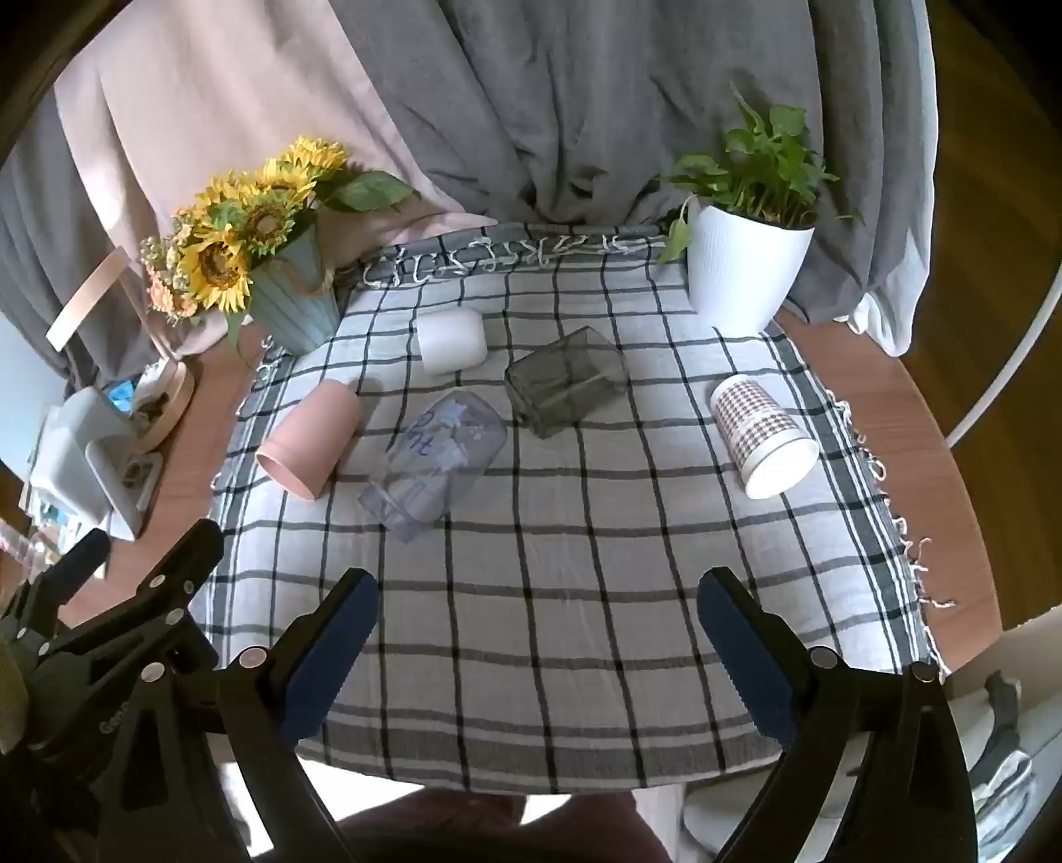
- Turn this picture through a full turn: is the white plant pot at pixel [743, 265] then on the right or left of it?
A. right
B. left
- A
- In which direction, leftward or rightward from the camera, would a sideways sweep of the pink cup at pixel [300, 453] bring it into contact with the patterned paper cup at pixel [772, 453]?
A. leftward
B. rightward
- B
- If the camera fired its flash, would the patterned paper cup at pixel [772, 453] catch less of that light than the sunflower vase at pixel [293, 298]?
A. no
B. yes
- A
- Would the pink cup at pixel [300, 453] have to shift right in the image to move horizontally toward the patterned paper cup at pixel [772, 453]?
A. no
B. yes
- B
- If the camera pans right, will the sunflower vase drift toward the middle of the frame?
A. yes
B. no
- B
